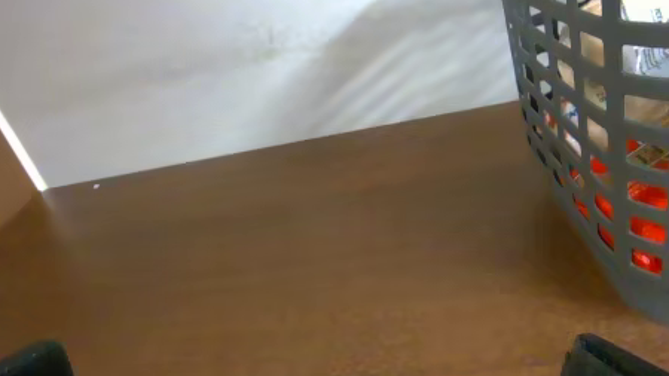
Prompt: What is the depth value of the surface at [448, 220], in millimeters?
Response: 418 millimeters

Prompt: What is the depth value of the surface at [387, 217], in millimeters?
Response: 443 millimeters

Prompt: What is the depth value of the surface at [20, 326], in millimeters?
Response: 433 millimeters

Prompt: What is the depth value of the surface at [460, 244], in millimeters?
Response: 386 millimeters

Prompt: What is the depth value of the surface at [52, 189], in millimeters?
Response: 724 millimeters

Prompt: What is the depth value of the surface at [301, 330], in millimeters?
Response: 345 millimeters

